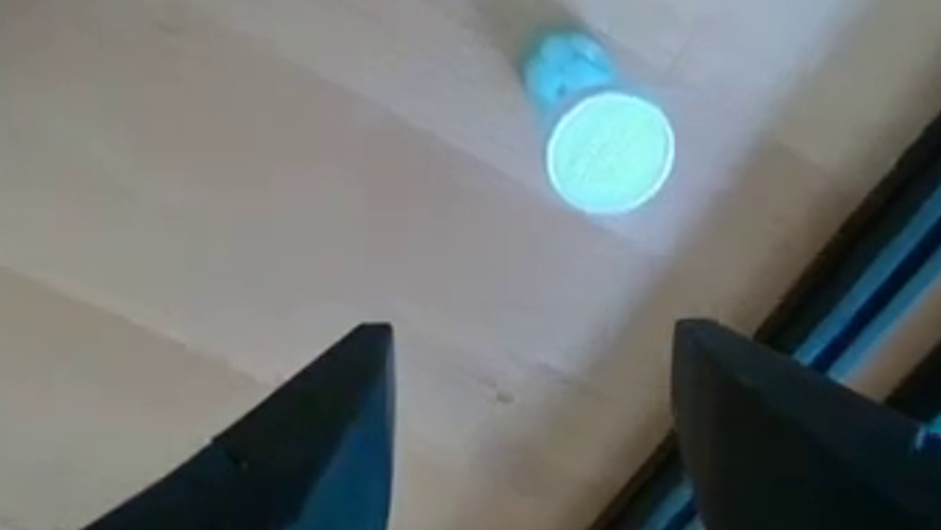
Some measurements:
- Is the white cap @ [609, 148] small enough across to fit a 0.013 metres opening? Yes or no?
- no
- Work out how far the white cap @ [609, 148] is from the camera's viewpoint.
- about 17.7 centimetres
